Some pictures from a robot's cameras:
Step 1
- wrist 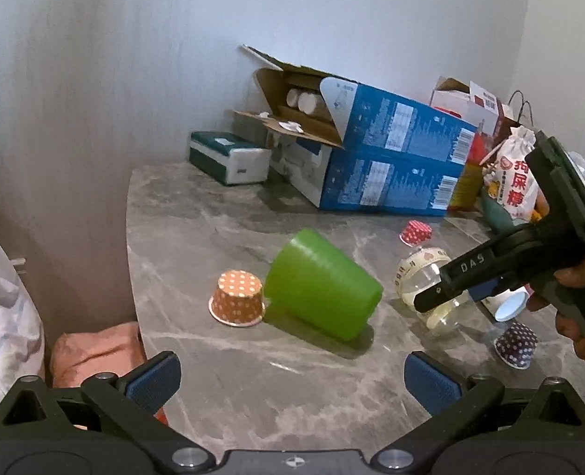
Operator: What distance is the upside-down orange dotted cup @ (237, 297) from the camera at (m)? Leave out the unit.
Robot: 0.264
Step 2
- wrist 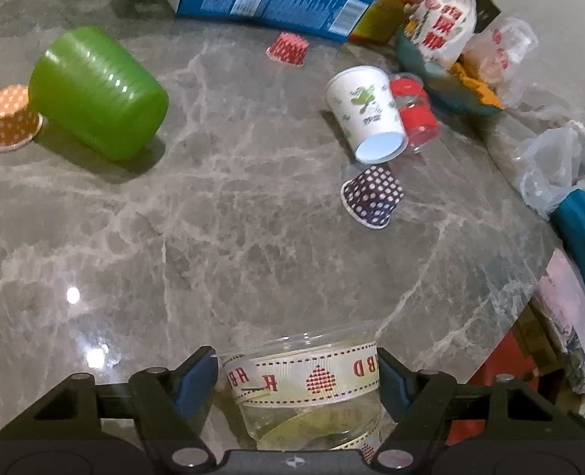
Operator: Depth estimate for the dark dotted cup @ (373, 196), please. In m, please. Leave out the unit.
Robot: 0.259
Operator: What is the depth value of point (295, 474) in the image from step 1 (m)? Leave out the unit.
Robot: 0.051
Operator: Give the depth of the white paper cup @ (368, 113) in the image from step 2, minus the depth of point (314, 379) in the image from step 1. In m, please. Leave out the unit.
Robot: 0.055
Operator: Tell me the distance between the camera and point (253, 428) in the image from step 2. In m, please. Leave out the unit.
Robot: 0.123
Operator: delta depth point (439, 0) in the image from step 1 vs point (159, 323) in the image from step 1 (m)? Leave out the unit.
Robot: 0.439
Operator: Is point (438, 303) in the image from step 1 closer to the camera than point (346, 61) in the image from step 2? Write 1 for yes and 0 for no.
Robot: 1
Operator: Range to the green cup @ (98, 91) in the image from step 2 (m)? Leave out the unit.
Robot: 0.164
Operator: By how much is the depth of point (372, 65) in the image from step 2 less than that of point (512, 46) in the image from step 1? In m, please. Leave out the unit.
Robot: 0.351
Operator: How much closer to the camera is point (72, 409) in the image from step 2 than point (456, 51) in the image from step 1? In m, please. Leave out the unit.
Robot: 0.723
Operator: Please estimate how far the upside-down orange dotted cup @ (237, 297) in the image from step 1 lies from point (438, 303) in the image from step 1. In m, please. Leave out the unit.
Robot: 0.162
